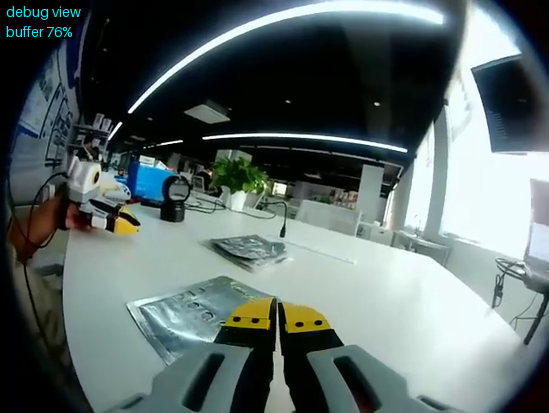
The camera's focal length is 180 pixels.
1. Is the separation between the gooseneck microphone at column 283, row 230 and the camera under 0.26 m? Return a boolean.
false
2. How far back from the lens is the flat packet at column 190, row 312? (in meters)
0.150
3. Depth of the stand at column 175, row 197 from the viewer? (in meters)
0.478
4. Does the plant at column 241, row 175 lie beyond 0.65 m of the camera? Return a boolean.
true
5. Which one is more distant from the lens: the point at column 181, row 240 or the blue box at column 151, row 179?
blue box at column 151, row 179
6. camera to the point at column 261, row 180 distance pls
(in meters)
1.067
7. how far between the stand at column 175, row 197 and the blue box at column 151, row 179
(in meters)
0.365
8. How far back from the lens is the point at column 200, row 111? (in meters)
3.668
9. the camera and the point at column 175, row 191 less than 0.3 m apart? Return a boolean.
false
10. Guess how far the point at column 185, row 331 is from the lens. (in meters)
0.122
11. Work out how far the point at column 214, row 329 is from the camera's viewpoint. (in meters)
0.136
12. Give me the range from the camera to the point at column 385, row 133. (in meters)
2.920
